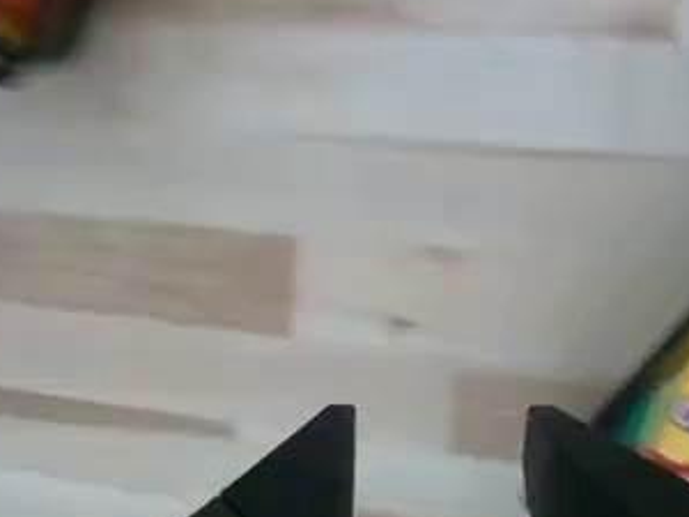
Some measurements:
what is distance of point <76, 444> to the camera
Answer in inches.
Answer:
15
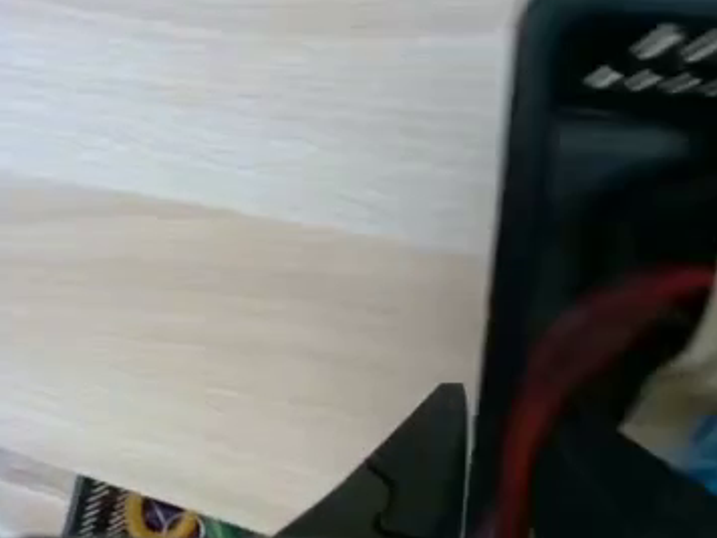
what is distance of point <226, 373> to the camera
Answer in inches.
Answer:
8
